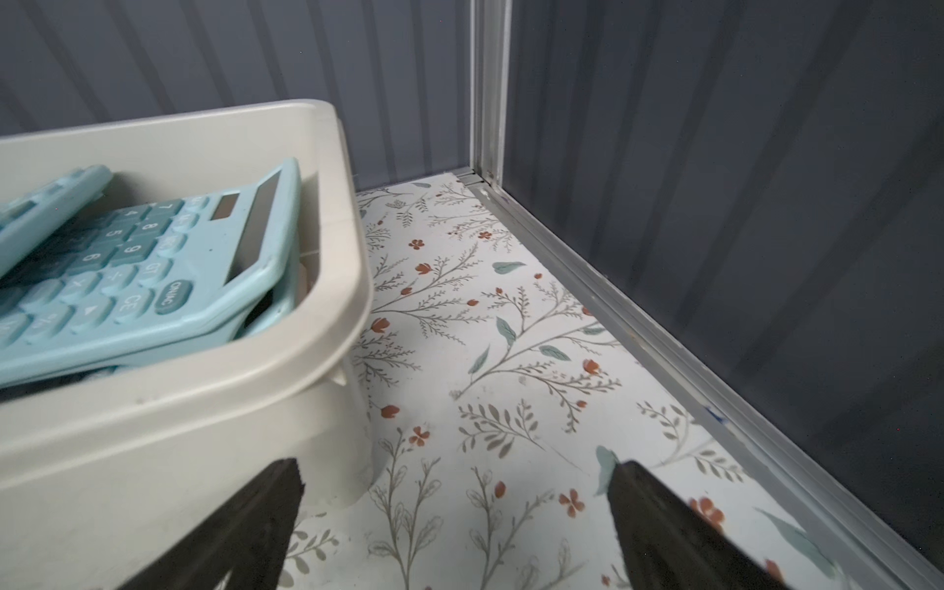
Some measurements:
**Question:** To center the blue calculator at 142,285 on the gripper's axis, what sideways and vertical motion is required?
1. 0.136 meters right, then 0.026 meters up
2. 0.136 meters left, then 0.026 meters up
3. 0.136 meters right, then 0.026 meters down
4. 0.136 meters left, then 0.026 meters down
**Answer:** 2.

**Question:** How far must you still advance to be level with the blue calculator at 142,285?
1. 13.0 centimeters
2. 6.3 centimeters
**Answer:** 2.

